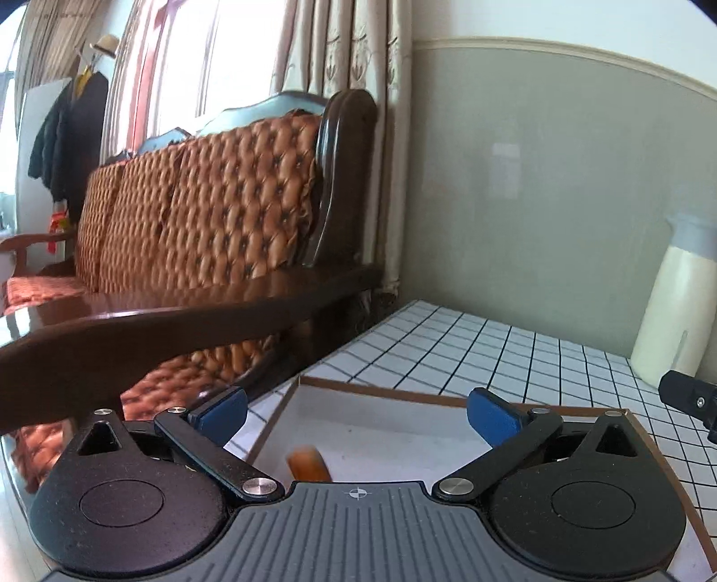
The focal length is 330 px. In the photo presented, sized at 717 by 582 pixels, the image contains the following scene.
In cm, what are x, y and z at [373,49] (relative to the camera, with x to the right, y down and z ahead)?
(3.1, -51.7, 52.0)

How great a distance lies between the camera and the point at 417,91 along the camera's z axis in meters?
0.56

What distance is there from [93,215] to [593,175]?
5.611 ft

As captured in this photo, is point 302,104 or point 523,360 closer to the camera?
point 523,360

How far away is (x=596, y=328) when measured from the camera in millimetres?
502

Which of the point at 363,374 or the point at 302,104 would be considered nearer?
the point at 363,374

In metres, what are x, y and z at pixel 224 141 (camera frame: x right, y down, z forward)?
(-0.296, -0.372, 0.634)

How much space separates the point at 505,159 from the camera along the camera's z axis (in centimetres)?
52.5

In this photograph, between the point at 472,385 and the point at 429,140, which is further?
the point at 429,140

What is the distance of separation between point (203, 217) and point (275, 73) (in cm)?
37.8

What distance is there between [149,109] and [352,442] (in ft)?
6.17

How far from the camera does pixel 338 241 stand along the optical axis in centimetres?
57.3

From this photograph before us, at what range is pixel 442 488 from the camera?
0.197 feet

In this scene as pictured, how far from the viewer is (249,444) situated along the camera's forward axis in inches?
9.86

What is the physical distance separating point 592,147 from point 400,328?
1.555 ft

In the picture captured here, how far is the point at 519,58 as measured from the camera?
445mm

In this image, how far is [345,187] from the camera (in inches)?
21.80
